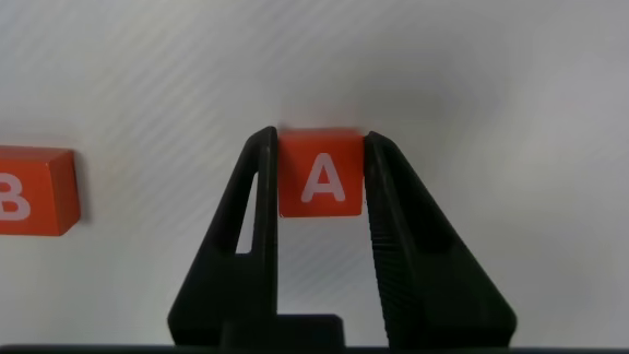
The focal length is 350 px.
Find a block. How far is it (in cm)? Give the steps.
Position in the image: (19, 178)
Edges: (19, 146), (19, 234)
Size in the image = 234 - 146 = 88 px
Actual size: about 3.1 cm
Depth = focal length * actual size / size in the image = 350 * 3.1 / 88 = 12.3 cm
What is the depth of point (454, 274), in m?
0.071
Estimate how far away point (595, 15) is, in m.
0.127
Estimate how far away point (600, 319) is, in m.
0.167
